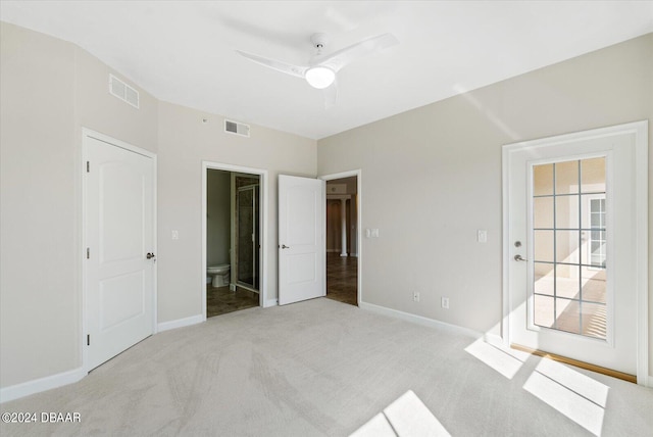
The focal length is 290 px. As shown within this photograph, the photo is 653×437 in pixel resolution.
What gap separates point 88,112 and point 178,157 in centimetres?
115

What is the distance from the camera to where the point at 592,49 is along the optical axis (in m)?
2.51

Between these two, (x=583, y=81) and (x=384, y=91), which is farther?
(x=384, y=91)

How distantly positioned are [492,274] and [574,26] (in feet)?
7.39

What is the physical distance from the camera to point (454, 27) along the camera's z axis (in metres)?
2.22

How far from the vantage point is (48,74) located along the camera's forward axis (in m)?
2.34

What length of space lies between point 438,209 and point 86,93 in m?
3.76

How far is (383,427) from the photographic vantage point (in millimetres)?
1879

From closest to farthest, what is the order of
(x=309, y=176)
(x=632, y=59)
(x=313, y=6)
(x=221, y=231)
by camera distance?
(x=313, y=6) → (x=632, y=59) → (x=309, y=176) → (x=221, y=231)

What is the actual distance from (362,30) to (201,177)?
2.70 meters

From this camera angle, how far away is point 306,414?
79.0 inches

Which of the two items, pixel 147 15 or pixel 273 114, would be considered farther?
pixel 273 114

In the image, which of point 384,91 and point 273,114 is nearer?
point 384,91

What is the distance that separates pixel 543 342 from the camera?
2.82 m

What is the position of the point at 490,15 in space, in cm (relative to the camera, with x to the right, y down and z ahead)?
(118, -146, 211)

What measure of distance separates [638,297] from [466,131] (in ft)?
6.92

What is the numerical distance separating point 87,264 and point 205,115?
2.28 m

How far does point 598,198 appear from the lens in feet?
8.41

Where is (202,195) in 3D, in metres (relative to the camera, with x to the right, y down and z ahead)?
(-1.66, -0.31, 3.92)

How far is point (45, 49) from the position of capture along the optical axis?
7.64ft

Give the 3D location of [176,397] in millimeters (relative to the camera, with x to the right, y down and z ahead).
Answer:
(-1128, 1342, 2193)

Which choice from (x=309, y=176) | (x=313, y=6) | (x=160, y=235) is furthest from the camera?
(x=309, y=176)

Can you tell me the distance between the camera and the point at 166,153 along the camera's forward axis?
11.9ft
